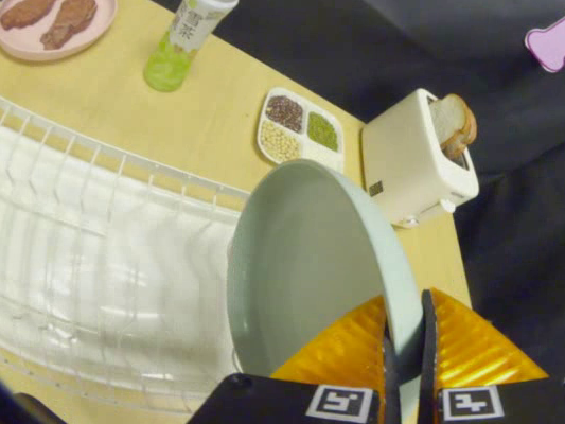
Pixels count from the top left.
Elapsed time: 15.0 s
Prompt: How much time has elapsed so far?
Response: 15.0 s

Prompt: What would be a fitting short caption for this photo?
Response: Gripper holding a dish by a rack

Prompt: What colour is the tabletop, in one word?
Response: Yellow

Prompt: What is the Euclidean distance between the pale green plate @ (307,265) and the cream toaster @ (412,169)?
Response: 33.0cm

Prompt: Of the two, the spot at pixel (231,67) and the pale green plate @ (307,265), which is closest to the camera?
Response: The pale green plate @ (307,265)

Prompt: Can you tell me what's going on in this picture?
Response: A gripper with orange fingers holds a pale green dish beside a white wire rack, on a table with a toaster, a bottle, a divided tray of beans and a pink plate of meat.

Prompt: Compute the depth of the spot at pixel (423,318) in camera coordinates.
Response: 11.9cm

